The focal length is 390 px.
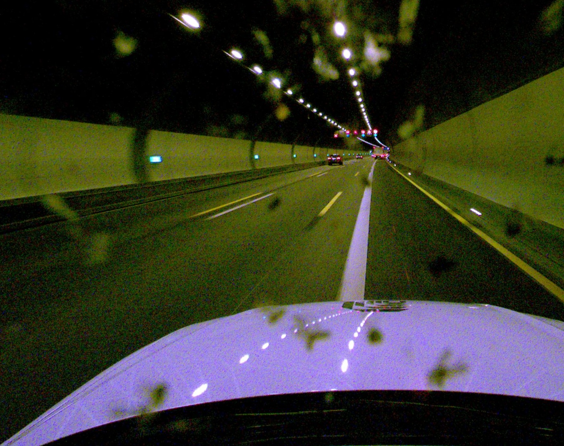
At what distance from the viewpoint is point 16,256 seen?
7766 mm

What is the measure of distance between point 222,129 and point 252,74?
7.10 m

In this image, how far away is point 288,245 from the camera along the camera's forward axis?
6.98 metres

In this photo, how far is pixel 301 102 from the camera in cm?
4300

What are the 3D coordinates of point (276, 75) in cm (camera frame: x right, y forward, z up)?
(-36, 2999, 1127)

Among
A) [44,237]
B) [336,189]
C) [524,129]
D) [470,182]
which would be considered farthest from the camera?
[336,189]

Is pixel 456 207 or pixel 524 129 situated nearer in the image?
pixel 524 129

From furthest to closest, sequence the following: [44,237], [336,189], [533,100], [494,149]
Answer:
[336,189], [494,149], [44,237], [533,100]

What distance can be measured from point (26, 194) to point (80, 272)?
12613 mm

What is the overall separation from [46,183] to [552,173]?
18078mm

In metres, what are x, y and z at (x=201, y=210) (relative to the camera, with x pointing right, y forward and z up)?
(-2.18, 12.13, 0.40)

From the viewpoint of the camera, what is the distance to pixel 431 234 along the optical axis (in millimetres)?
7074

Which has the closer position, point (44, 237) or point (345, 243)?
point (345, 243)

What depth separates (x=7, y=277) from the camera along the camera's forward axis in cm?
643

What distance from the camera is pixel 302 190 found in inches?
670

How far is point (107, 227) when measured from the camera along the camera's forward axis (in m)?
10.2

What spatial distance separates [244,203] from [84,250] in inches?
234

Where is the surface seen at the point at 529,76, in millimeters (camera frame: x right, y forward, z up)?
(5424, 7357, 3096)

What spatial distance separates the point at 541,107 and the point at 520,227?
2.85 meters

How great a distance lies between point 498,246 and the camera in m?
5.95

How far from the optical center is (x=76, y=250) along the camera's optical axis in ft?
25.9

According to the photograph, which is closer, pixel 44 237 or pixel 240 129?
pixel 44 237

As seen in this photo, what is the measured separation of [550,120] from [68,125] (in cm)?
1843
